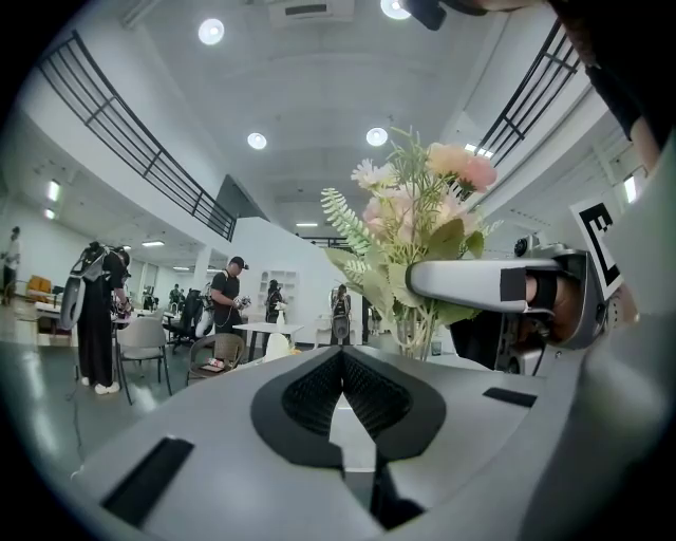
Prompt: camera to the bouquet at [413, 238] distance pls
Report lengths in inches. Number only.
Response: 5

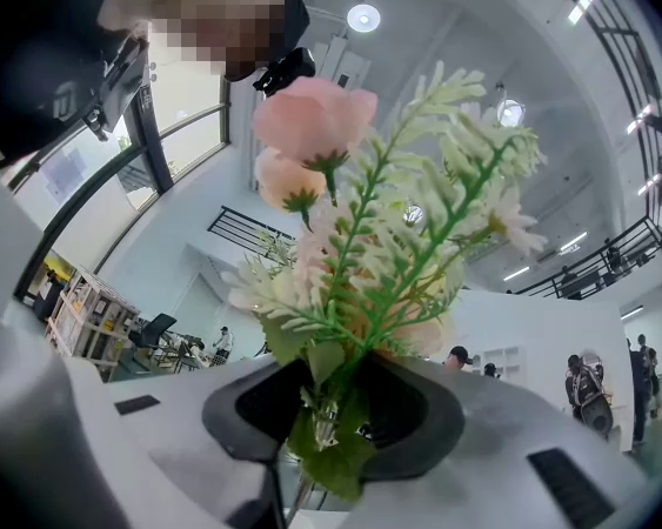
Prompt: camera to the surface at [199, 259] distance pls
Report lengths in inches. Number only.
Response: 143

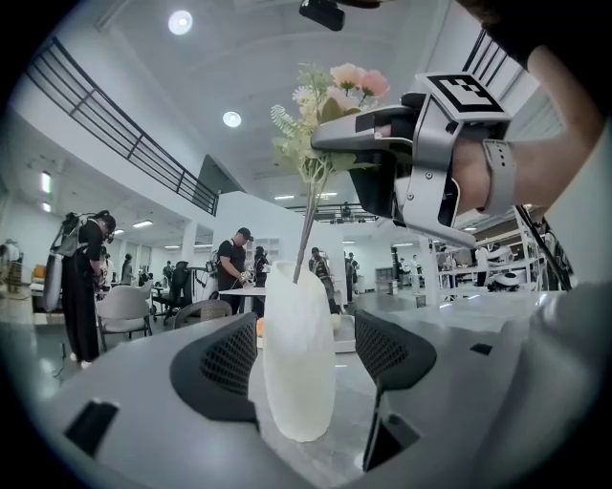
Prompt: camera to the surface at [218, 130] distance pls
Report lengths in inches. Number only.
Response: 118

